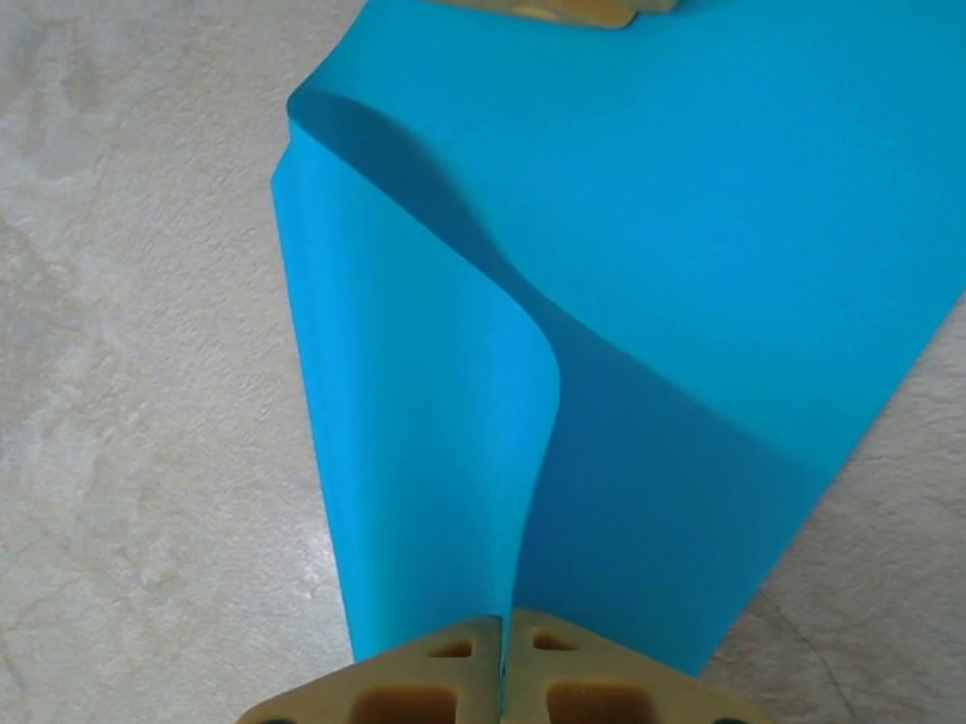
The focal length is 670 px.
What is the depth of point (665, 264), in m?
0.086
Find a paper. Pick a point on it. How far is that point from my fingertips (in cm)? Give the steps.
Where the fingertips would meet: at (506, 643), depth: about 9.4 cm
Paper: at (619, 279), depth: about 8.8 cm
Ahead = object depth - fingertip depth = 8.8 - 9.4 = -0.6 cm
Right of the fingertips: about 1.5 cm
Down from the fingertips: about -5.0 cm
Total distance = sqrt(ahead^2 + right^2 + down^2) = sqrt((-0.6)^2 + 1.5^2 + (-5.0)^2) = 5.3 cm
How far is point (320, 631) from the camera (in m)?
0.108
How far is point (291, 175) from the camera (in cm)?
11.0
